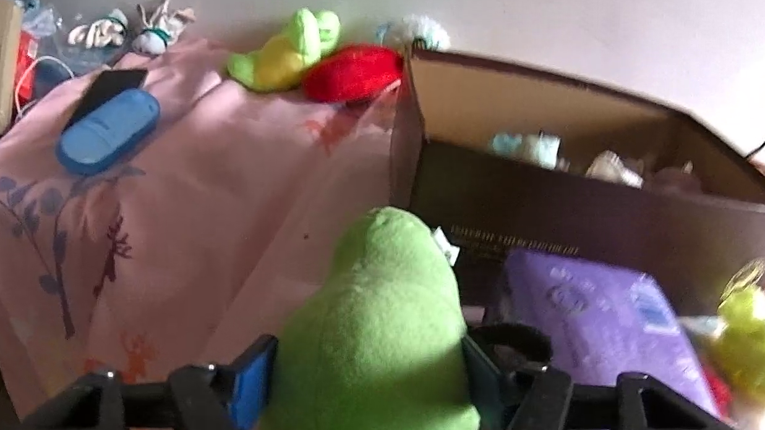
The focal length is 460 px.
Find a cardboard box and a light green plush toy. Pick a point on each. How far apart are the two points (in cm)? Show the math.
Cardboard box: pixel (492, 204), depth ≈ 23.7 cm
Light green plush toy: pixel (368, 380), depth ≈ 11.8 cm
Gap across the image ≈ 8.2 cm
Depth gap = 23.7 - 11.8 = 11.9 cm
Total distance = √(gap across the image² + depth gap²) = √(8.2² + 11.9²) = 14.5 cm
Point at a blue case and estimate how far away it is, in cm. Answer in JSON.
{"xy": [114, 129], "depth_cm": 40.7}
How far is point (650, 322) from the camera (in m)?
0.204
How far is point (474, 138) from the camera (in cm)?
44.0
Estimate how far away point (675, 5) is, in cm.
56.3
